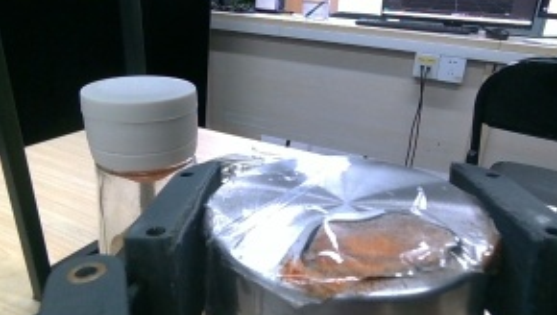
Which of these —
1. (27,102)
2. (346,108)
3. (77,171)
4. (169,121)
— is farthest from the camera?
(346,108)

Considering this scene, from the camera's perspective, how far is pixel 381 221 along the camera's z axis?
0.252ft

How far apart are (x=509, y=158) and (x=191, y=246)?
1.482m

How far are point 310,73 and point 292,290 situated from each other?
1648 mm

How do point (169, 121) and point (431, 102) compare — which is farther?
point (431, 102)

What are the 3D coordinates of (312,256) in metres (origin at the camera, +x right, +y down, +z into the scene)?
(0.006, 0.016, 0.068)

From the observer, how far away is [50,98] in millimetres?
1378

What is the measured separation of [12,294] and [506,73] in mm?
861

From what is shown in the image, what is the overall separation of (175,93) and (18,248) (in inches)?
9.09

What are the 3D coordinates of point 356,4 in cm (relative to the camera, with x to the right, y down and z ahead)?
(65.8, -128.5, 353.6)

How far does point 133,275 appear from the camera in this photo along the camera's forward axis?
70 millimetres

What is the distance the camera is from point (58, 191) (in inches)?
17.20

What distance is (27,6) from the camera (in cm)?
125.3

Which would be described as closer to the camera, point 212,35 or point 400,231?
point 400,231

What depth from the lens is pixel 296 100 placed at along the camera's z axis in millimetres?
1729

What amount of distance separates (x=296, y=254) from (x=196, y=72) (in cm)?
153.0

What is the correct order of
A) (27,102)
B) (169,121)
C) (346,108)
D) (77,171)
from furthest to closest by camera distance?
(346,108) → (27,102) → (77,171) → (169,121)

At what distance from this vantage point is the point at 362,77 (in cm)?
157.1

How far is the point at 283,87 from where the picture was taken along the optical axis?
1740 millimetres

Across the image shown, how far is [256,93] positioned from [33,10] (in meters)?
0.840

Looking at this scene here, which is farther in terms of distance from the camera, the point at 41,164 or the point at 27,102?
the point at 27,102

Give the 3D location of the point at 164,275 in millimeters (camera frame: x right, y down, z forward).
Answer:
(-19, 19, 69)

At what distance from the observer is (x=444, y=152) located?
151.0 centimetres
